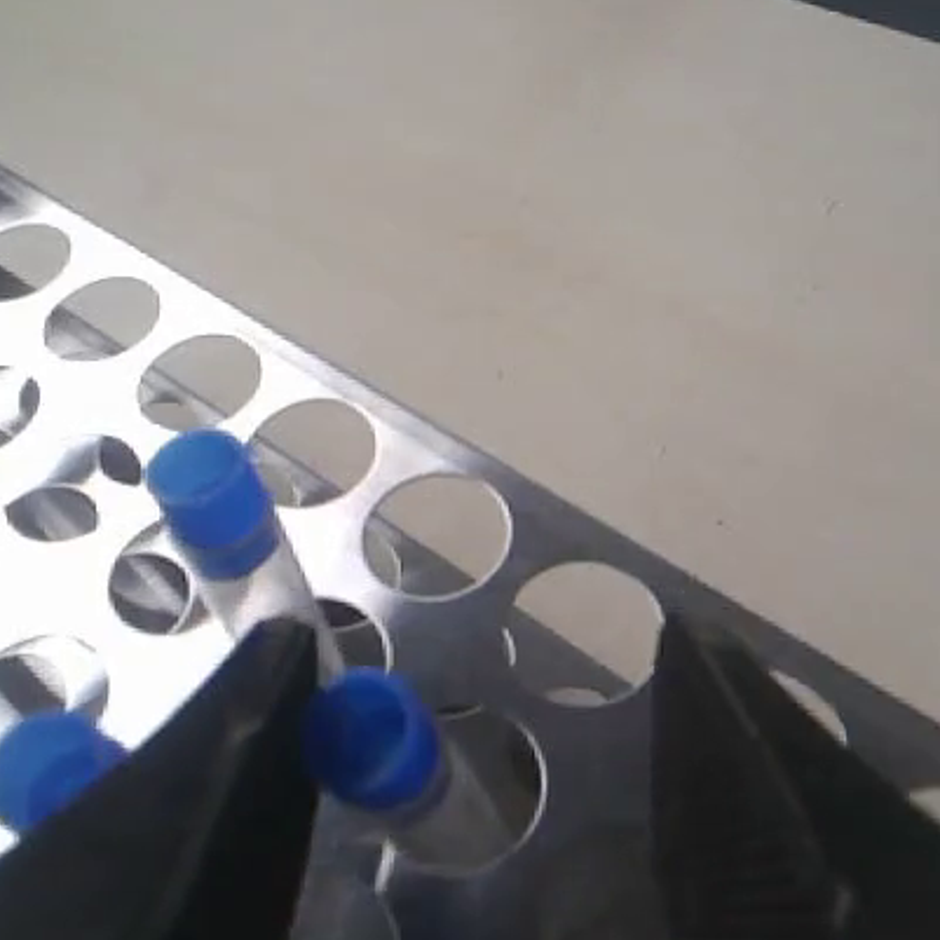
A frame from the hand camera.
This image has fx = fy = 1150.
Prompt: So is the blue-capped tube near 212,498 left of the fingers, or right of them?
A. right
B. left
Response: B

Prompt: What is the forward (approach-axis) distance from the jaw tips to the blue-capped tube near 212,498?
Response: 0.6 inches.

